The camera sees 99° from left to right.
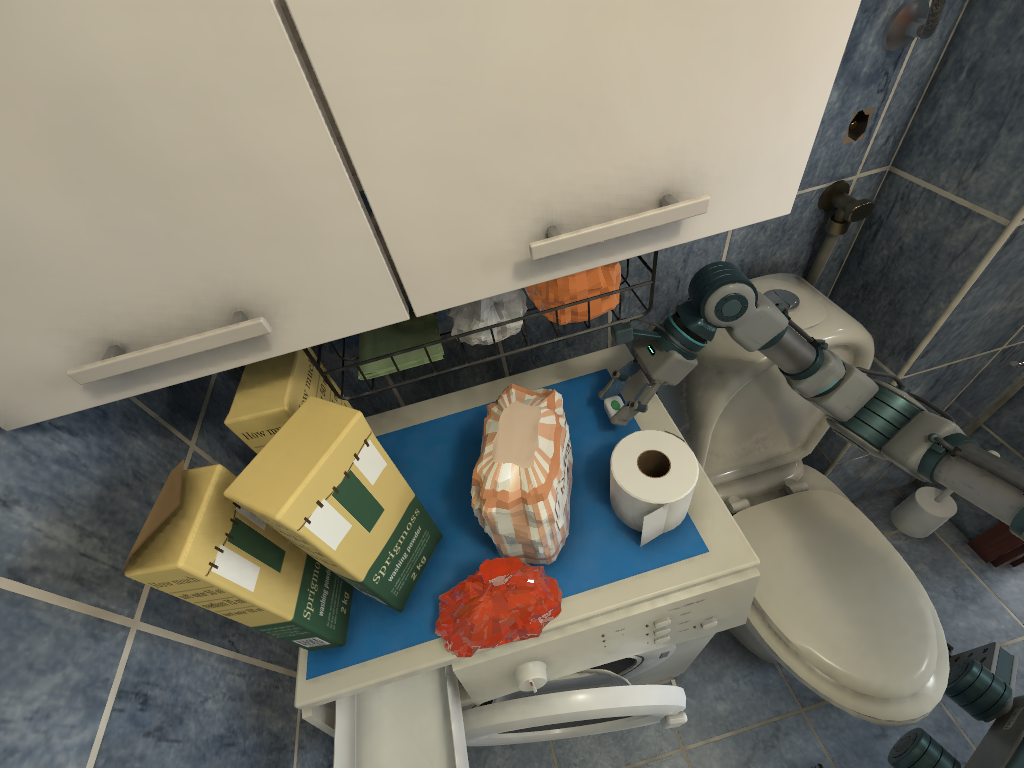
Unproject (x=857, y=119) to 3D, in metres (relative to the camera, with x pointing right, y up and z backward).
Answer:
(0.576, 0.441, -0.734)

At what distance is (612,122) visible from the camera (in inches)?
12.45

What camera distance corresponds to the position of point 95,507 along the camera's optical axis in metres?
0.448

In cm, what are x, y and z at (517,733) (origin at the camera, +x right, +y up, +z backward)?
(1.1, -68.3, -86.0)

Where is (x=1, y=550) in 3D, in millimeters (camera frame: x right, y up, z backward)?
(-418, -136, -360)

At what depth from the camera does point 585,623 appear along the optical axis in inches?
21.90

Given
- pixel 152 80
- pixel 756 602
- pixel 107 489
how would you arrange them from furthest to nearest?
pixel 756 602, pixel 107 489, pixel 152 80

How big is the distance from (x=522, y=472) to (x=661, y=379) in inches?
9.65

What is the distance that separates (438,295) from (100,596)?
0.442 m

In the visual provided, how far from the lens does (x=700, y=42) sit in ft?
0.961

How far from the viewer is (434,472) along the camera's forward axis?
717 millimetres

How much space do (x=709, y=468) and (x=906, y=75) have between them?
0.761 metres

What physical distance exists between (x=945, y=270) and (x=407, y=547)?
974 mm

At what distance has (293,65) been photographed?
9.96 inches

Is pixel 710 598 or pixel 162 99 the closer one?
pixel 162 99

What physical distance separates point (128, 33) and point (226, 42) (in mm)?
45

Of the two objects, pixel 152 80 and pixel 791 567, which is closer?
pixel 152 80

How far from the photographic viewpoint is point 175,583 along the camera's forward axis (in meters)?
0.367

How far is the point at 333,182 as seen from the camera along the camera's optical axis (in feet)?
0.990

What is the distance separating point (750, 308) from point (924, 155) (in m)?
0.521

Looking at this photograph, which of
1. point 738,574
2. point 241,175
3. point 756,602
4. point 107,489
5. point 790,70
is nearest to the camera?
point 241,175

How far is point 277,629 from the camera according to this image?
1.592 feet
